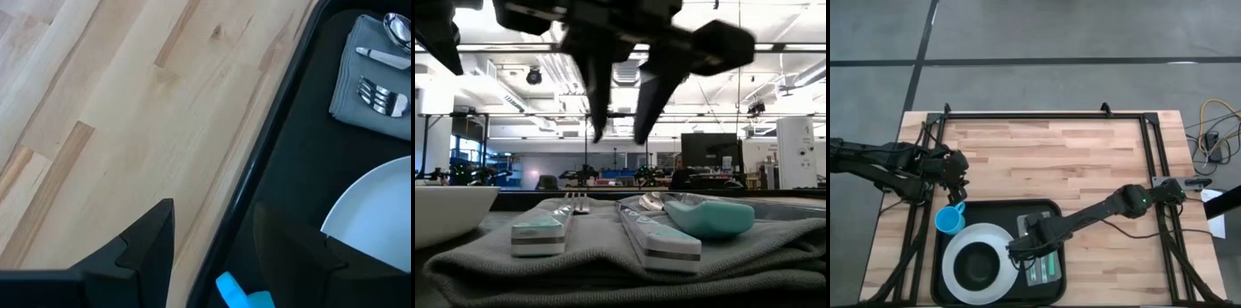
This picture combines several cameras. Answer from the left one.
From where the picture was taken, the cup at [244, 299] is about 8.4 inches away.
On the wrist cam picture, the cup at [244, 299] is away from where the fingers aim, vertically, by 4.5 inches down.
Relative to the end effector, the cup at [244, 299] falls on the right.
